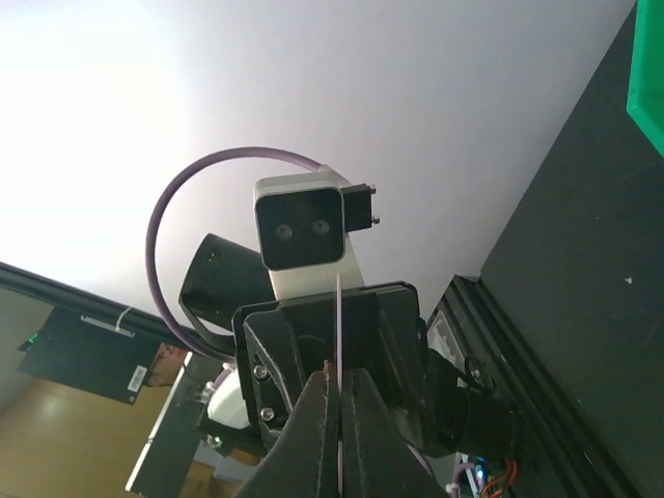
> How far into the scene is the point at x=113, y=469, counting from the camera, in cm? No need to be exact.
It's about 332 cm away.
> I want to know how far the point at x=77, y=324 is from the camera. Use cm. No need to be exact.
Roughly 85 cm.
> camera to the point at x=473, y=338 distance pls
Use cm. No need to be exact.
I'd say 55 cm.
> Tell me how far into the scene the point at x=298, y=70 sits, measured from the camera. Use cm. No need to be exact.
59 cm or so.
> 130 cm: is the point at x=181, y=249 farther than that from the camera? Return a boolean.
False
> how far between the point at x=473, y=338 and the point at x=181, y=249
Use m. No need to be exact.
It comes to 0.49 m.
